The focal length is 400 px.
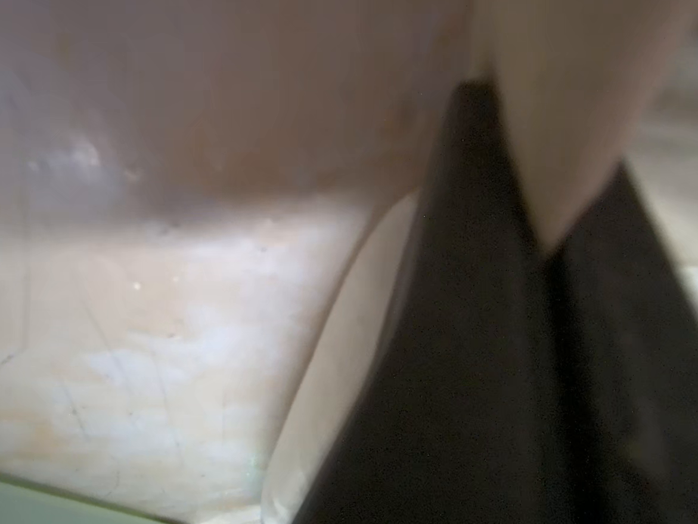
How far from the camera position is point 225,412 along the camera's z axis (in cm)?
13.8

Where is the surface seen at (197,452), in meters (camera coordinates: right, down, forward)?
(-0.059, 0.070, 0.153)

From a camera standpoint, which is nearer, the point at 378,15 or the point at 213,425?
the point at 378,15

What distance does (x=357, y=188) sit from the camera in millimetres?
94

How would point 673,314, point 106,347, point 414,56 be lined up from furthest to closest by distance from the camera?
point 106,347 > point 414,56 > point 673,314

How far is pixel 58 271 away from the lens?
0.09 m

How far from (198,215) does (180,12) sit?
36 mm

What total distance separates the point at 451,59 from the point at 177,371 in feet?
0.35

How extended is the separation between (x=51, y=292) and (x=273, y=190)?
0.06 metres

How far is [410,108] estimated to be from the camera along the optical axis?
0.09m

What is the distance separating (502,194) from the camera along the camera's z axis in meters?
0.07

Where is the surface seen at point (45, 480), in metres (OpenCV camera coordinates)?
(-0.110, 0.075, 0.142)

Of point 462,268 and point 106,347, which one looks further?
point 106,347

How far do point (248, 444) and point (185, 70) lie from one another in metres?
0.13

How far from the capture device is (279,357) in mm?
125

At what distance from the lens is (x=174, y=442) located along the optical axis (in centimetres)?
14.4

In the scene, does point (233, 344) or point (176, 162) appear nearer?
point (176, 162)

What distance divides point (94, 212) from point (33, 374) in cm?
5.5

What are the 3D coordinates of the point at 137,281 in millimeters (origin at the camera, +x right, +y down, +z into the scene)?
(-50, 5, 96)

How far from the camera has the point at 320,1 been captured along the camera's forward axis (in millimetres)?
72

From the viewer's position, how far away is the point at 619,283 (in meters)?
0.06

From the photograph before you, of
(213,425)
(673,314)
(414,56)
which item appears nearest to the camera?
(673,314)

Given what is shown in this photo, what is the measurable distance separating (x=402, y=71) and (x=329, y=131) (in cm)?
1.8
